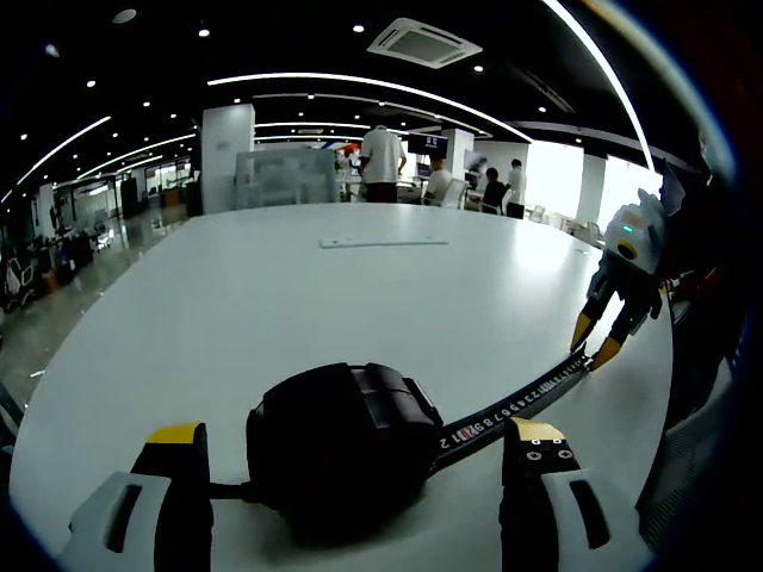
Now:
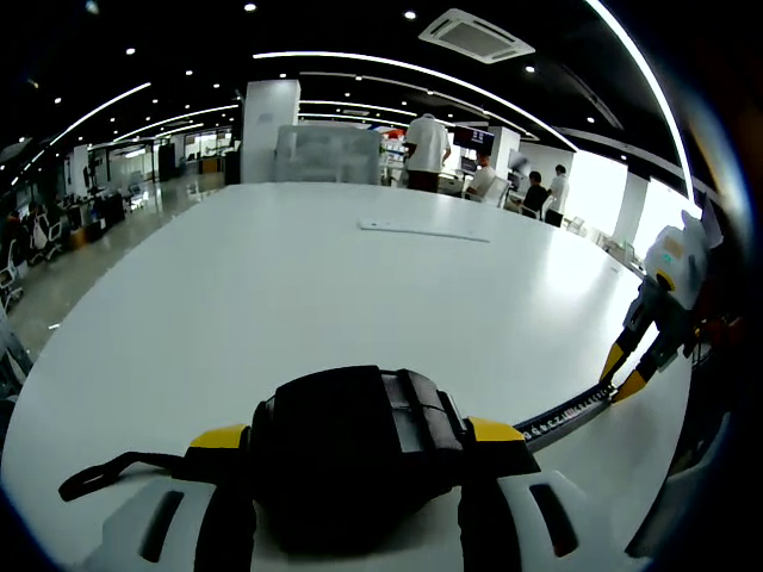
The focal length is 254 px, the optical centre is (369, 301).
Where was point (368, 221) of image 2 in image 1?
[330, 238]
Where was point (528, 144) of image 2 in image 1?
[482, 142]
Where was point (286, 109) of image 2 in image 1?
[242, 134]
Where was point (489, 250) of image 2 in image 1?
[451, 250]
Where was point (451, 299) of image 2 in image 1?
[417, 301]
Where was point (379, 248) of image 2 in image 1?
[344, 262]
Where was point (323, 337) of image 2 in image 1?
[300, 351]
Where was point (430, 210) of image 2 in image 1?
[391, 220]
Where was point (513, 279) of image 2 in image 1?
[476, 274]
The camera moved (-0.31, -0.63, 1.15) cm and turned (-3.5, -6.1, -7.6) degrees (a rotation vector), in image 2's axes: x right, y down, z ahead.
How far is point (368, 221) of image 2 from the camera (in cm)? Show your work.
In image 1: (330, 238)
Lens distortion: small
Corrected for the turn = (330, 238) rotated by (3.5, 6.1, 7.6) degrees = (367, 219)
Parallax in y = 219 - 221 = -2 px, too small to triangulate
Depth by eye ~ 45.4 cm
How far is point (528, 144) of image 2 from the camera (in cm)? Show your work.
In image 1: (482, 142)
Lens distortion: too large to triangulate
Depth by eye ~ 492.8 cm
